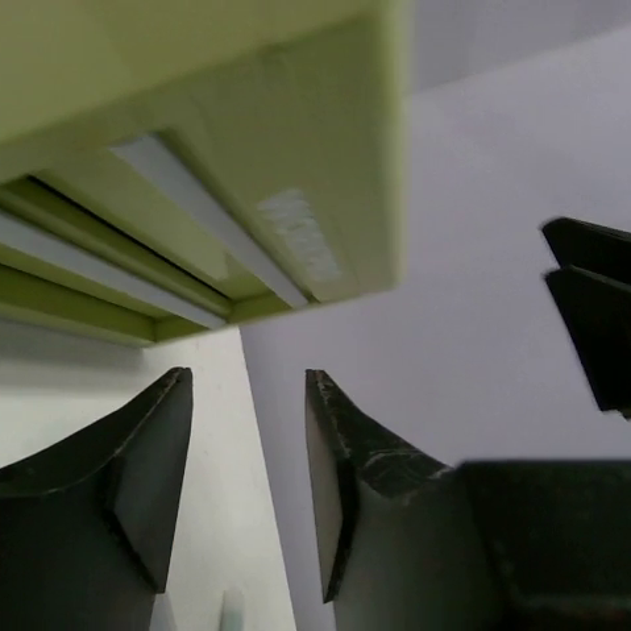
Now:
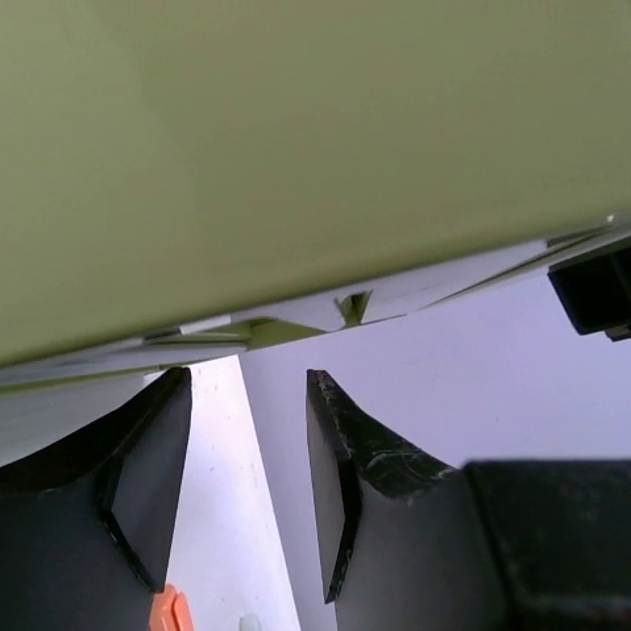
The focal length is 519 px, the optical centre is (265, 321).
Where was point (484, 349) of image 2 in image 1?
[474, 370]
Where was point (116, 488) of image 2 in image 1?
on the gripper
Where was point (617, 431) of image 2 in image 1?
[609, 451]
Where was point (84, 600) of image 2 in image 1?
on the gripper
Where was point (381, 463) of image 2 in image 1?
on the gripper
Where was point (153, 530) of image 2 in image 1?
on the gripper
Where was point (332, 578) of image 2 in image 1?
on the gripper
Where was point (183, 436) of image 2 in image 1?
on the gripper
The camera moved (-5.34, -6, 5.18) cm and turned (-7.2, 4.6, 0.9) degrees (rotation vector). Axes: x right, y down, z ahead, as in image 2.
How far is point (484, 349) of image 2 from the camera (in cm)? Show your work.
Same point in image 1: (474, 370)
Lens distortion: small
Corrected for the turn = (474, 370) rotated by (7.2, -4.6, -0.9) degrees = (427, 301)
Disparity in x = 427 - 484 = -57 px
Pixels from centre = 427 - 265 = 162 px
Depth = (focal length * move right - pixels from centre * move ahead) / disparity = (519 * (-5.34) - 162 * 5.18) / (-57) = (-2771.46 - 839.16) / (-57) = -3610.62 / (-57) = 63.3 cm
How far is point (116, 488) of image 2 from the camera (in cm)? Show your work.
Same point in image 1: it moves with the camera, so can't triangulate
Estimated depth: about 7.8 cm
